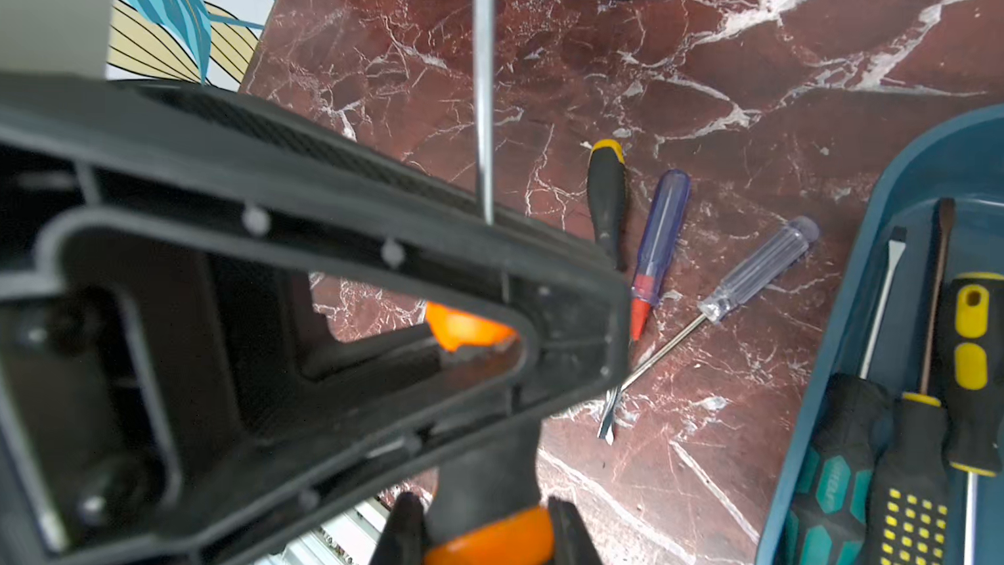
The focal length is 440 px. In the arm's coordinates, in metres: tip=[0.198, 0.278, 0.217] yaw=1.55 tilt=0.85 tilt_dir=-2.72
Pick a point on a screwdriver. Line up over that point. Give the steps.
Screwdriver: at (481, 548)
Spot straight below the gripper: (643, 448)
Error right in the image ≈ 0.007 m (measured in the arm's xy plane; from this camera angle, the point appears left of the landing spot)
Error up in the image ≈ 0.001 m
Image right, in the arm's axes = (cos(yaw), sin(yaw)) = (cos(1.55), sin(1.55)) = (0.021, 1.000)
Image up, in the arm's axes = (-sin(yaw), cos(yaw)) = (-1.000, 0.021)
Move = error right · image right + error up · image up = 0.007 · (0.021, 1.000) + 0.001 · (-1.000, 0.021) = (-0.001, 0.007) m
New position = tip + move = (0.198, 0.278) + (-0.001, 0.007) = (0.197, 0.285) m
Length of the move = √((-0.001)² + 0.007²) = 0.007 m
Lined up already (within 0.02 m)? 0.007 < 0.02, so yes
